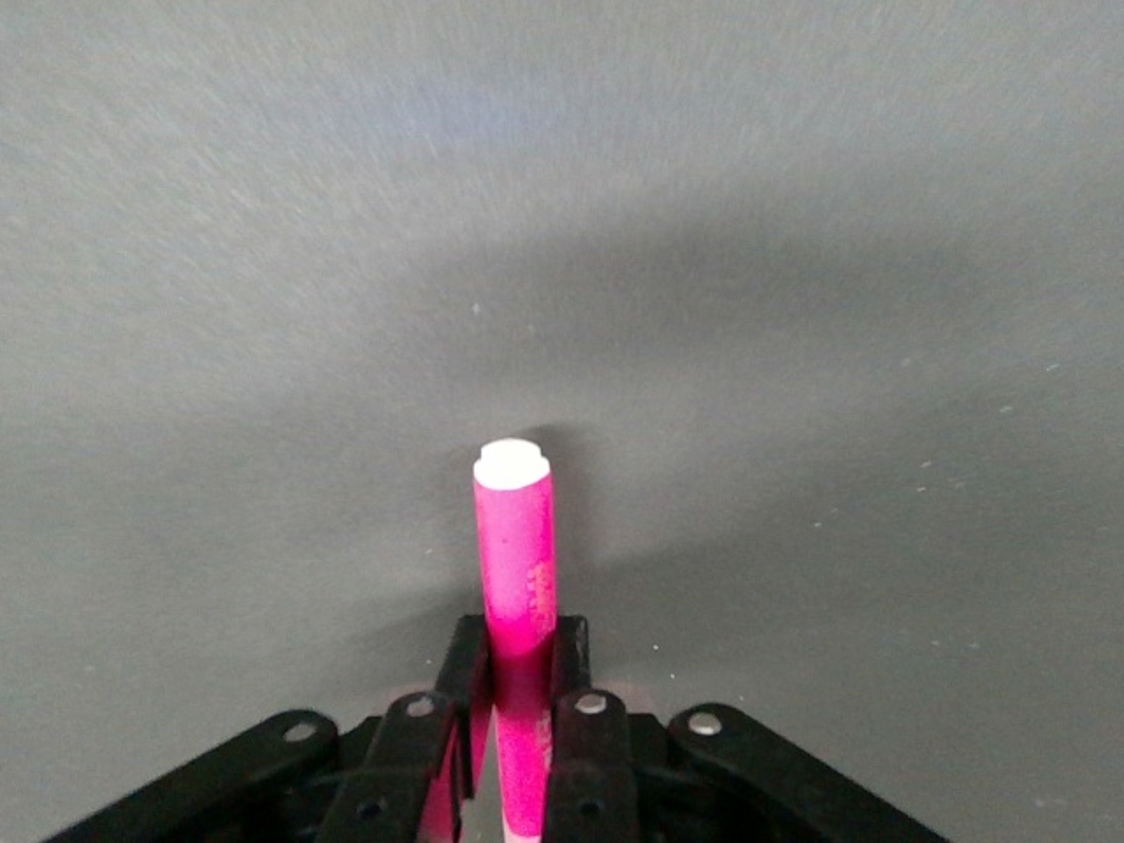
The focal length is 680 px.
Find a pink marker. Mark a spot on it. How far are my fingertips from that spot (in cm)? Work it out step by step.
Where the fingertips would meet: at (524, 686), depth ≈ 16.4 cm
Pink marker: at (513, 473), depth ≈ 13.2 cm
Ahead = object depth − fingertip depth = 13.2 − 16.4 = -3.2 cm
Right of the fingertips ≈ 0.0 cm
Down from the fingertips ≈ -5.4 cm
Total distance = √(ahead² + right² + down²) = √((-3.2)² + 0.0² + (-5.4)²) = 6.3 cm
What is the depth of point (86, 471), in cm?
15.2
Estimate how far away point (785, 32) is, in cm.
12.6
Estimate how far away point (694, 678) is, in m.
0.172
